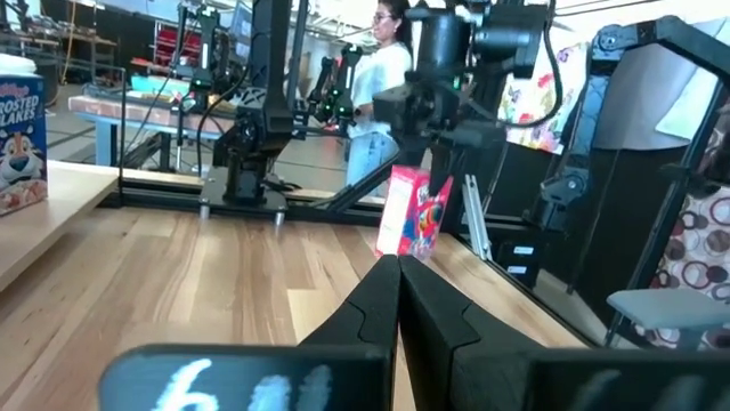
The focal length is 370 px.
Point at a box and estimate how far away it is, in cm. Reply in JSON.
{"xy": [412, 218], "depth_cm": 46.7}
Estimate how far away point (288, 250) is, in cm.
48.1
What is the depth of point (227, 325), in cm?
31.8
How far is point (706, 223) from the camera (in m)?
1.635
